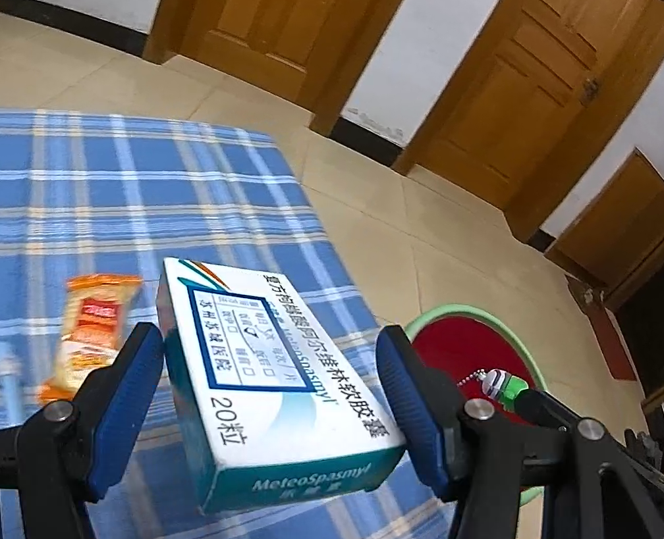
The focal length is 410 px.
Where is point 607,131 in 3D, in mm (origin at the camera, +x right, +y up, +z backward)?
(1508, 668, -1708)

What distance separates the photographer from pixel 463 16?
141.9 cm

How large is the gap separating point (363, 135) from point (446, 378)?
187.7 centimetres

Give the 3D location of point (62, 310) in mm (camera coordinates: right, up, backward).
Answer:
(-174, -32, -222)

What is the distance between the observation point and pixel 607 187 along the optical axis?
1919 mm

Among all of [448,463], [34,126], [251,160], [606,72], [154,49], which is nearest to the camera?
[448,463]

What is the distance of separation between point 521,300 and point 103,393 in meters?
1.95

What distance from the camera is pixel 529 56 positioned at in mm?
1697

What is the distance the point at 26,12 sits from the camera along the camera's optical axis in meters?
1.32

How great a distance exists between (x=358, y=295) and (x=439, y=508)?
0.20 meters

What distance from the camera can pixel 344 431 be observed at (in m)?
0.09

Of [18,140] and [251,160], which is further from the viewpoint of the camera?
[251,160]

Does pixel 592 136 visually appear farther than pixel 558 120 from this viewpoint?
No

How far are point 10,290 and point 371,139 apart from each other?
1815mm

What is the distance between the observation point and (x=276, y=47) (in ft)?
5.75

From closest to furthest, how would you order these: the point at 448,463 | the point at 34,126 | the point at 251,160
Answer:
the point at 448,463 < the point at 34,126 < the point at 251,160

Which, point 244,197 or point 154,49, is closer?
point 244,197

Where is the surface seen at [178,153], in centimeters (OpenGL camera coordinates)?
(-15.6, 11.8, -38.3)

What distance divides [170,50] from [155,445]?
1.97 m

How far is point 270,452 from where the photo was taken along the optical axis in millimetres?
80

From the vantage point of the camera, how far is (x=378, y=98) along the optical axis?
1.72 m

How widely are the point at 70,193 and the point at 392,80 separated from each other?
165.8cm

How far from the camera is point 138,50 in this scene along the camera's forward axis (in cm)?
156.0
